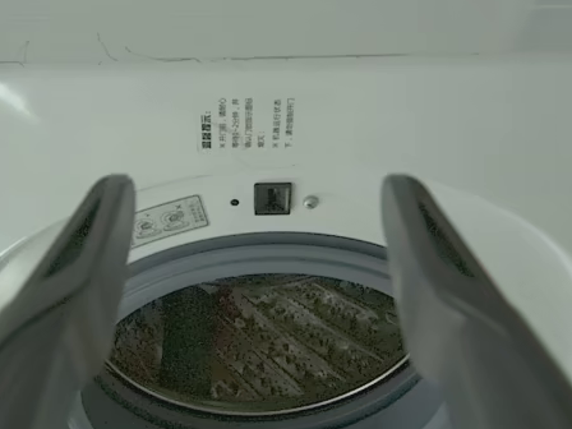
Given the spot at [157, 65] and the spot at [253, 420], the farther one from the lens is the spot at [253, 420].
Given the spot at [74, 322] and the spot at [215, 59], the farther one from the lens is the spot at [215, 59].
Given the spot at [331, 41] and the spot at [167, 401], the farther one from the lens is the spot at [167, 401].
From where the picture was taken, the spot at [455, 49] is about two hundred ninety-eight millimetres away.
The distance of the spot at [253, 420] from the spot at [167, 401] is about ninety millimetres.
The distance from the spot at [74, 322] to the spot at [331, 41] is two hundred forty-three millimetres.
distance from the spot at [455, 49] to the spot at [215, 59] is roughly one hundred fourteen millimetres
